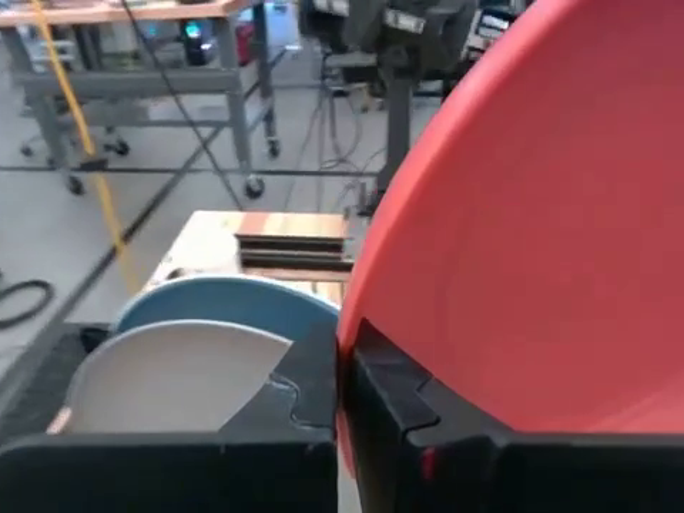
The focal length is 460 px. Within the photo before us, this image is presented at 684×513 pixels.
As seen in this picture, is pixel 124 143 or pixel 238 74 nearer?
pixel 238 74

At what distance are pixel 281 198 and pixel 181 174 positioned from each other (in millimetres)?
750

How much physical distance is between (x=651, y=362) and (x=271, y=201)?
7.942 ft

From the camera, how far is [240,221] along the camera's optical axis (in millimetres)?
904

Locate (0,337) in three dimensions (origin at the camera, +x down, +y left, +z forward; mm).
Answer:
(332, 1409, 1771)

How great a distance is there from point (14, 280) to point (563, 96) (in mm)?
2532

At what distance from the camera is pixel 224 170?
282.0 cm

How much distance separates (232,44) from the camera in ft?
6.650

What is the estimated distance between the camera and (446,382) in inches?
5.27

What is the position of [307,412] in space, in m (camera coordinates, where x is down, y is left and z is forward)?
(0.021, 0.005, 0.063)

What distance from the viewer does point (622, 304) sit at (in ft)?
0.474

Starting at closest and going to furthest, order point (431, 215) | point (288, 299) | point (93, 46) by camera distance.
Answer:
point (431, 215)
point (288, 299)
point (93, 46)

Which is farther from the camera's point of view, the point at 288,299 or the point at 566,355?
the point at 288,299

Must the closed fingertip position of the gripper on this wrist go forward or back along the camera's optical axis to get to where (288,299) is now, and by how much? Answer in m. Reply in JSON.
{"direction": "forward", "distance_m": 0.200}

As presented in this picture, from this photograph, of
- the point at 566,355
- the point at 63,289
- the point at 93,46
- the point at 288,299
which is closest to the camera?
the point at 566,355

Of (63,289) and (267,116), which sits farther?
(267,116)

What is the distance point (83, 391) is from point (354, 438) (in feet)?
1.016

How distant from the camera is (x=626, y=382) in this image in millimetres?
156

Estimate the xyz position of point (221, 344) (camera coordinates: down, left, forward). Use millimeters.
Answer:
(56, 78, 291)

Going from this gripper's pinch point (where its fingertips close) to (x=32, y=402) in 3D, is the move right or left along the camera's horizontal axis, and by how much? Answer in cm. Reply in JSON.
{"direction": "left", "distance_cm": 58.2}

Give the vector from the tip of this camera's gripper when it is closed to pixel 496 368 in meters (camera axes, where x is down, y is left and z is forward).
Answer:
(0.013, -0.045, 0.030)

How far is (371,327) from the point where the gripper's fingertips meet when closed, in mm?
13

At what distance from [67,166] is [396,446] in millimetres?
3280

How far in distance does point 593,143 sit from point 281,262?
73.4 cm

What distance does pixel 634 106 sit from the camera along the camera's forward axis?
114mm

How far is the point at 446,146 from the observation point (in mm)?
92

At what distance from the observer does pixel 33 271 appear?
6.894 feet
